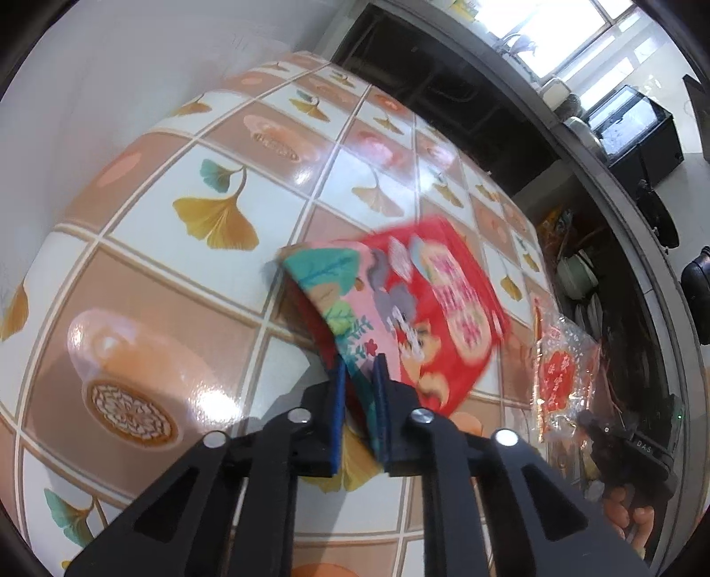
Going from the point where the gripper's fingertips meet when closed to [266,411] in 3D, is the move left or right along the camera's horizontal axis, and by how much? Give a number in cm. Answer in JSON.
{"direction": "left", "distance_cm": 3.9}

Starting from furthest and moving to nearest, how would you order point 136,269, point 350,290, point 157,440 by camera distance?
1. point 350,290
2. point 136,269
3. point 157,440

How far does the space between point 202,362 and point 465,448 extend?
0.106 metres

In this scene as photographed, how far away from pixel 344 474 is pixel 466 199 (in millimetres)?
359

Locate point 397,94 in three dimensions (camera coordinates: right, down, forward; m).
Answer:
(0.223, -1.059, 1.112)

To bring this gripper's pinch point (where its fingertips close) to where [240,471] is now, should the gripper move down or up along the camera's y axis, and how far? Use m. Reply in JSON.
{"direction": "down", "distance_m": 0.017}

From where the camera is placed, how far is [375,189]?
234 millimetres

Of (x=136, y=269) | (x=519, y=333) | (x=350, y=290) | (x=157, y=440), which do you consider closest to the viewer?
(x=157, y=440)

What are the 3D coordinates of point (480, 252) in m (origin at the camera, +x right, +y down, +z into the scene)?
(0.146, -0.054, 0.290)

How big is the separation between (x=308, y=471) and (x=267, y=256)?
0.364ft

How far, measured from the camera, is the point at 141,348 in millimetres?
87

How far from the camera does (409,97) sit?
1.075m

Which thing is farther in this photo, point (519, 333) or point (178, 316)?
point (519, 333)

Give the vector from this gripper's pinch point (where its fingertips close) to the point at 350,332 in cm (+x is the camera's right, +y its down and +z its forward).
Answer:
(-0.2, -1.8, 0.5)

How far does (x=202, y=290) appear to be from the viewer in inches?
4.48

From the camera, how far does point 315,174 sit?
0.198m

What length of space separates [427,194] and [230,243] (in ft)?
0.755

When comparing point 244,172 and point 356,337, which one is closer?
point 356,337

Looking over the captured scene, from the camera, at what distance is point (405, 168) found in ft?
0.942

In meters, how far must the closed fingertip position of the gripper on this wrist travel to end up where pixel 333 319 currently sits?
0.027

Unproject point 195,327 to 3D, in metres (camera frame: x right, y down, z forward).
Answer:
(-0.070, 0.013, 0.106)

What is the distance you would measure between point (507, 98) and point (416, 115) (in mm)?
852

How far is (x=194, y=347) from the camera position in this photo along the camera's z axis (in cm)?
10.2

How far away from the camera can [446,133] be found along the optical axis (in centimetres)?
119.1

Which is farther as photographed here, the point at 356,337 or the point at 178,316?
the point at 356,337

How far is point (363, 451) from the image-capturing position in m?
0.125

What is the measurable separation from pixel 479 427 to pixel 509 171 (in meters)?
1.473
